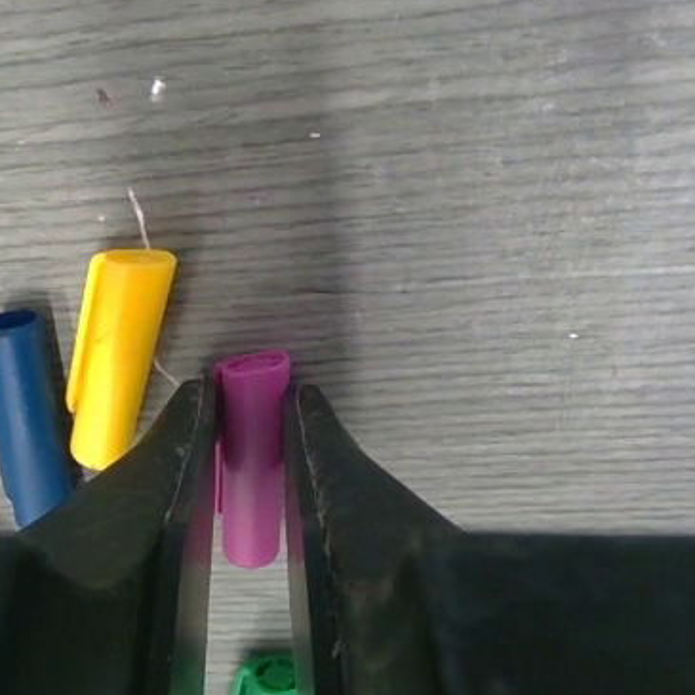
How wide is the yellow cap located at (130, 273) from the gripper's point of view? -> roughly 1.4 cm
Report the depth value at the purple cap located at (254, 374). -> roughly 13.8 cm
